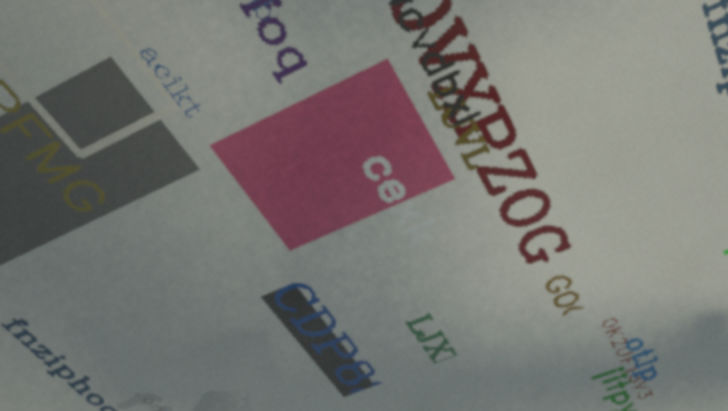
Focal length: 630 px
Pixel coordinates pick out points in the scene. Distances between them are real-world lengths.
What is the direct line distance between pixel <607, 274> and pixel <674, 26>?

0.052 m.

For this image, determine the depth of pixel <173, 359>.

0.153 m.

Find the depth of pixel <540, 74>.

0.107 m.

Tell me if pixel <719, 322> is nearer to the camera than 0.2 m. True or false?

True.

